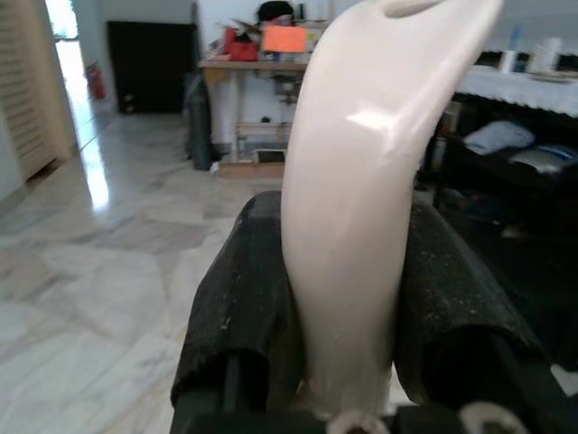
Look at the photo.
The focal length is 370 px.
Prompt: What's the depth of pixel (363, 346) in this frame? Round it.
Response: 0.06 meters

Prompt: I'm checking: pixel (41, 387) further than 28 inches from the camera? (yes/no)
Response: Yes

